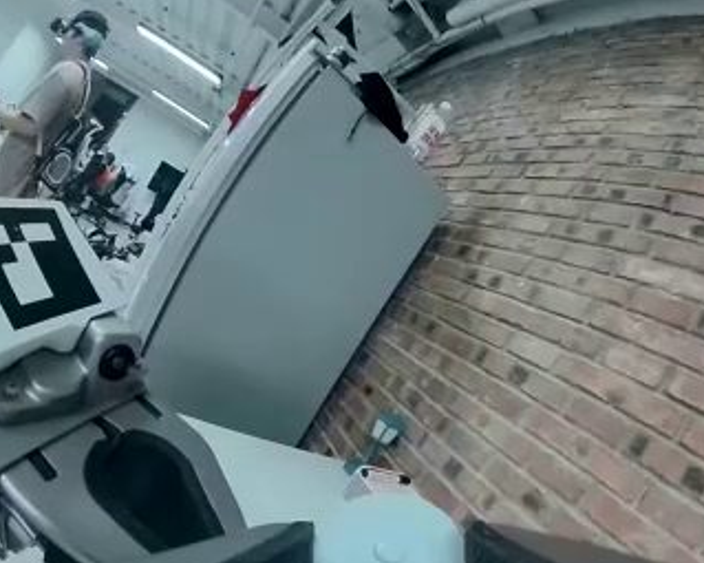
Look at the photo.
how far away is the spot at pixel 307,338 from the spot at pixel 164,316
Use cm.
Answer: 34.7 cm
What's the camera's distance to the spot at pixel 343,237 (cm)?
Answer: 83.7 cm
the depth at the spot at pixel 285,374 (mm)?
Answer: 847 mm
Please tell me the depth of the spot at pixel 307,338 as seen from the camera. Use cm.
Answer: 85.4 cm
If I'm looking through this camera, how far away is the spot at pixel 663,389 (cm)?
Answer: 37.2 cm
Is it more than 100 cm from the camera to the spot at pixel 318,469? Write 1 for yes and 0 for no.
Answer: 0
